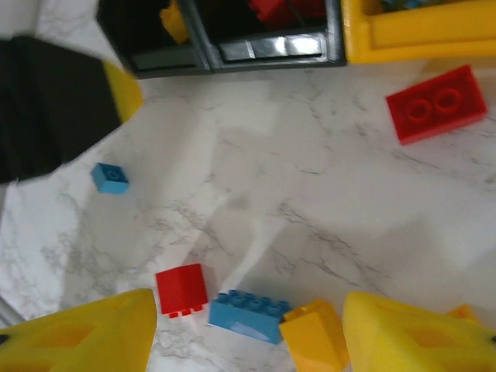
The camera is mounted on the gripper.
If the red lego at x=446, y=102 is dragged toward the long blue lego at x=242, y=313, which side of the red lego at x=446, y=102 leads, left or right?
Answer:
left
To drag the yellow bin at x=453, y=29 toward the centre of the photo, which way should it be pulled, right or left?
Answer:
left
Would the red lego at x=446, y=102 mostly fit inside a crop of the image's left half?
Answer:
no
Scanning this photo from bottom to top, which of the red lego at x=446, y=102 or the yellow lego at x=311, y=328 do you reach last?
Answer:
the red lego
